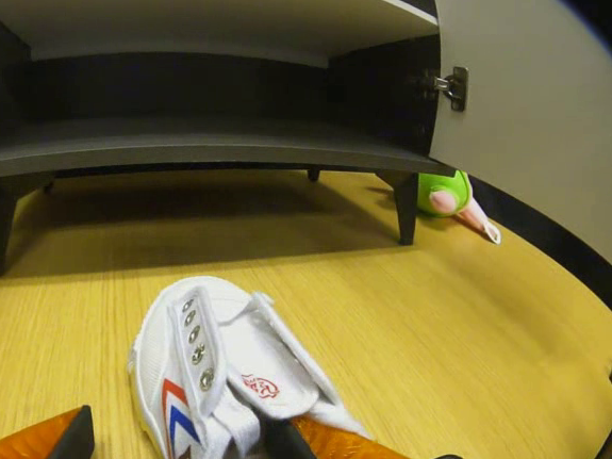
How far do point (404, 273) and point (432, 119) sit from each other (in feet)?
0.673

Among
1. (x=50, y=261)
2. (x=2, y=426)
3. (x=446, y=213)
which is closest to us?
(x=2, y=426)

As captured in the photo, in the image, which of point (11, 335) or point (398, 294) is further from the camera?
point (398, 294)

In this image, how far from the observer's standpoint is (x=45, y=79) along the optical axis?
340 millimetres

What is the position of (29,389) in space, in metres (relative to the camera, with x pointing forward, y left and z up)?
(0.129, 0.156, -0.108)

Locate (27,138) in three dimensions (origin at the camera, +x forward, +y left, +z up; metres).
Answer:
(0.241, 0.259, 0.115)

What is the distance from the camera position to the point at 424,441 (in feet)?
0.547

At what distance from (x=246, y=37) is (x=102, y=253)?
0.407m

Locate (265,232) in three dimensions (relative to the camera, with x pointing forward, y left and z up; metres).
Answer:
(0.377, 0.045, -0.004)

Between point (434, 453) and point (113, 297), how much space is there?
26.8 centimetres

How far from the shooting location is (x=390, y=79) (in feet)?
1.382

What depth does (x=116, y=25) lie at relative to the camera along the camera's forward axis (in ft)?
1.030

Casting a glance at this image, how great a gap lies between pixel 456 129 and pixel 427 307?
0.218 meters

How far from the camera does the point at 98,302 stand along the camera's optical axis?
21.8 centimetres

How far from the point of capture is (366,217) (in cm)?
47.8

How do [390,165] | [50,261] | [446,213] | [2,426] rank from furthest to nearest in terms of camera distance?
[446,213]
[390,165]
[50,261]
[2,426]

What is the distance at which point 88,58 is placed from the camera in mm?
361

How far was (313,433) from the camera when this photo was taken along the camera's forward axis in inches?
4.61

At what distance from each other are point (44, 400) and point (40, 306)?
3.97 inches

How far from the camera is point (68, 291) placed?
0.219 meters

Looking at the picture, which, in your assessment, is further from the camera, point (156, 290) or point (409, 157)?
point (409, 157)

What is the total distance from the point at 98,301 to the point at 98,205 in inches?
8.35
